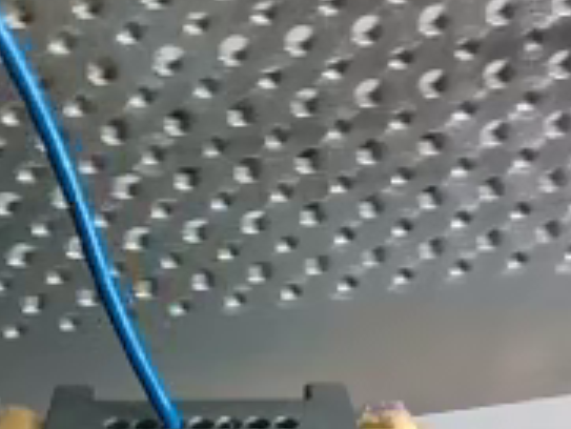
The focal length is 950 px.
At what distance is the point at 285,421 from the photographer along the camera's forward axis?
11.8cm

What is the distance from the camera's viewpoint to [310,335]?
1.125ft

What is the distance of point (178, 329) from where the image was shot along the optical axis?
332mm

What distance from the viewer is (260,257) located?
322 mm

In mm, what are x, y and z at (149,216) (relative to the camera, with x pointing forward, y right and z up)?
(308, -44, 0)

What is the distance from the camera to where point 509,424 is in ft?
3.076

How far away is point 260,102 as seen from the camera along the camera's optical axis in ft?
0.967

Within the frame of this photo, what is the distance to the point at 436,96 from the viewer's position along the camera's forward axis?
0.304m

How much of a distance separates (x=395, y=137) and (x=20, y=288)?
133 millimetres

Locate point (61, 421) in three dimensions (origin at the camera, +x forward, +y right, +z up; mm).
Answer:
(116, -28, -26)

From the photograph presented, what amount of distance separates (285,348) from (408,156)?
0.274 ft

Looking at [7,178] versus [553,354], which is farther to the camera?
[553,354]

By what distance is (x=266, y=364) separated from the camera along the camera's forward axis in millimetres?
347

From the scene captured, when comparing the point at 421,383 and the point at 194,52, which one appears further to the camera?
the point at 421,383

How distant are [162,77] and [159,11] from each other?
2.0 centimetres

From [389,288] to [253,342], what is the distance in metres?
0.052
